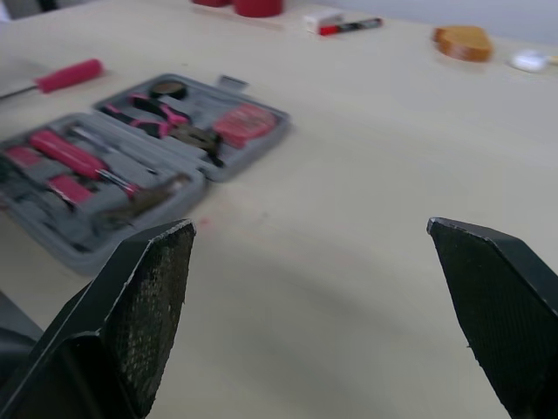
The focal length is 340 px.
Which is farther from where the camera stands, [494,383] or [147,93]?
[147,93]

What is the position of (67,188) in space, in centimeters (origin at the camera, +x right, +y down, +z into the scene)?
(-17.0, -1.8, 27.2)

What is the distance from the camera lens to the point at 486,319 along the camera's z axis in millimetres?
74

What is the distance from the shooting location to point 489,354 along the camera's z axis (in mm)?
73

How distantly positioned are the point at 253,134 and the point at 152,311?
0.27m

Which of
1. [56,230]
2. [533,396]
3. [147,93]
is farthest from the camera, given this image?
[147,93]

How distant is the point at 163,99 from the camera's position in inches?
15.28

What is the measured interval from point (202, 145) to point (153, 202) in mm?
83

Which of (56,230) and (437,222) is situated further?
(56,230)

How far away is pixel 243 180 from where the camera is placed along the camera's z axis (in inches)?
12.31

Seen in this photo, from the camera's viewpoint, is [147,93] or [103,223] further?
[147,93]

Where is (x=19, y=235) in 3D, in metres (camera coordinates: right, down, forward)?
(-0.200, 0.019, 0.260)

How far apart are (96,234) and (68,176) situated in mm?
73

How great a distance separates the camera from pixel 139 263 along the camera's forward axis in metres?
0.07

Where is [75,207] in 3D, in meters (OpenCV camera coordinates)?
(-0.155, -0.003, 0.257)

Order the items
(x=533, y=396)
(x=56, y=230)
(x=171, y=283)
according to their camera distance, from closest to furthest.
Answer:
(x=533, y=396) < (x=171, y=283) < (x=56, y=230)

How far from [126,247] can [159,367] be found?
2.6cm

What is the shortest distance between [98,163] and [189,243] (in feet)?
0.79

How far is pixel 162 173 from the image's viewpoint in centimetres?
29.3

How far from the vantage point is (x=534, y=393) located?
0.06m

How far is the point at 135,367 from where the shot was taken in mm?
62

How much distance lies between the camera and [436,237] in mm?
100

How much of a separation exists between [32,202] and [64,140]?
0.08 metres
